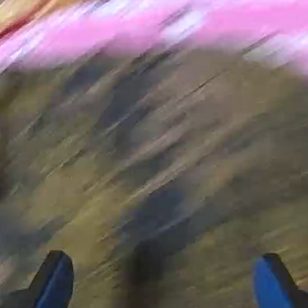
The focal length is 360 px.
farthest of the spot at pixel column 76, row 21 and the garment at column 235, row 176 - the spot at pixel column 76, row 21
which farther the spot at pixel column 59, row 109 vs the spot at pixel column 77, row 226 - the spot at pixel column 59, row 109
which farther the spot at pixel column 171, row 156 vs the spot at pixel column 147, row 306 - the spot at pixel column 171, row 156
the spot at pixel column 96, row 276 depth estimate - 8 in
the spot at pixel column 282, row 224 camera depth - 7 in
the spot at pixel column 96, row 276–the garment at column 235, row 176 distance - 4 in
